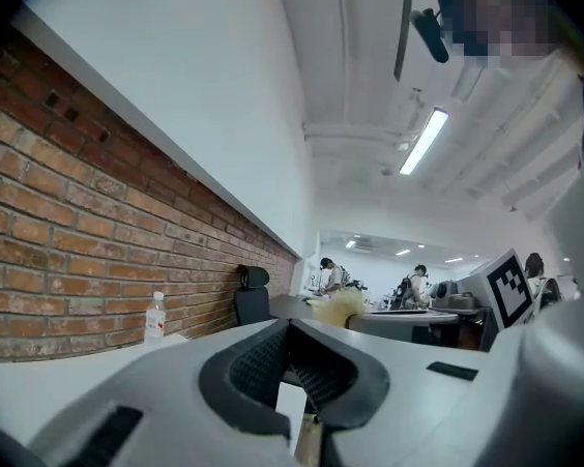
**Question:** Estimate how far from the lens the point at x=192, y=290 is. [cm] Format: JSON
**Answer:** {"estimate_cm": 63.9}

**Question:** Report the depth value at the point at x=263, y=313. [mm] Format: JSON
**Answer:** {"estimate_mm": 1070}

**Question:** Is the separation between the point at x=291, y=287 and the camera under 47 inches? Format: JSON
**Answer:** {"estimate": false}

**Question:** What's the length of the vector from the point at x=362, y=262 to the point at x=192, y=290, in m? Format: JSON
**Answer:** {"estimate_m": 4.270}

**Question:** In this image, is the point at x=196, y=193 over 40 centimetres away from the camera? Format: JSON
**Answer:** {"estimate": true}

